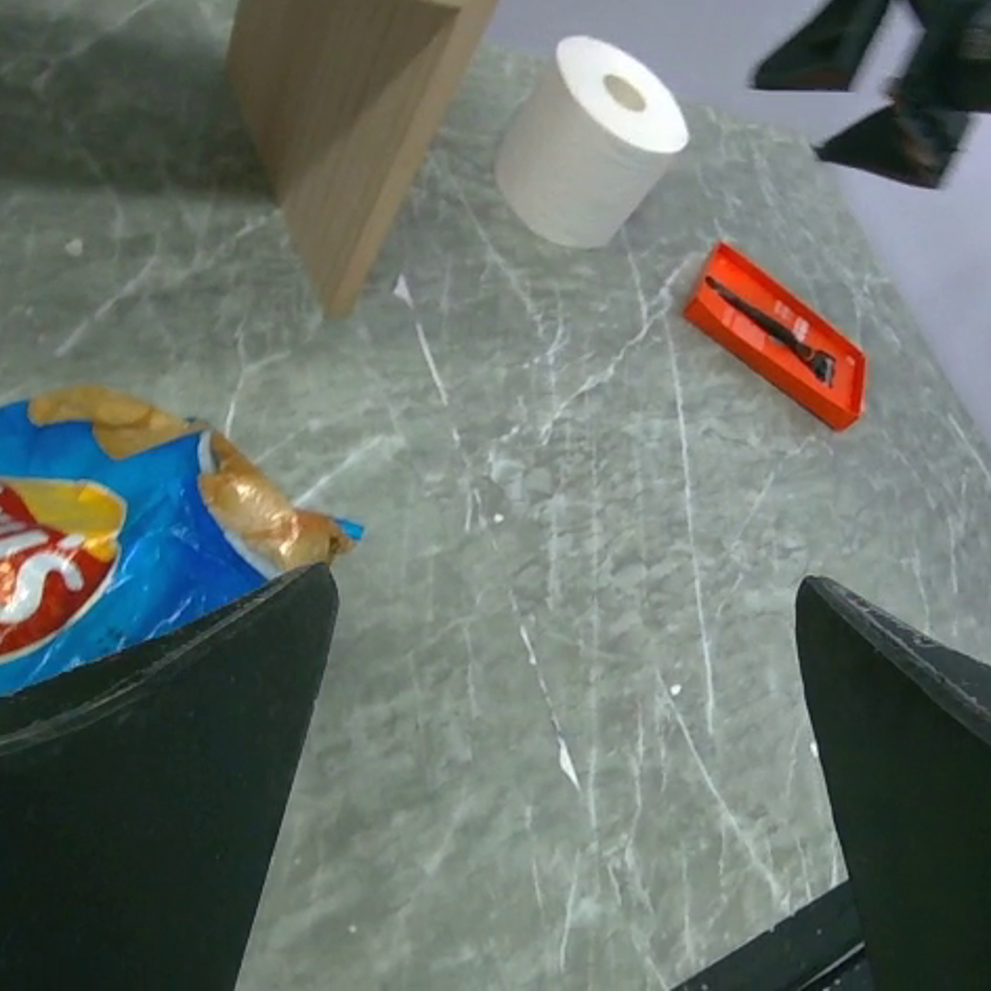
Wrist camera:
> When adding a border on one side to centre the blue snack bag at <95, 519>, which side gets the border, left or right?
left
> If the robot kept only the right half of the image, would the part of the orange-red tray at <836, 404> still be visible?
yes
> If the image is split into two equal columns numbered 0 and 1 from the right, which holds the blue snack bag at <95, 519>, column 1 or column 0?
column 1
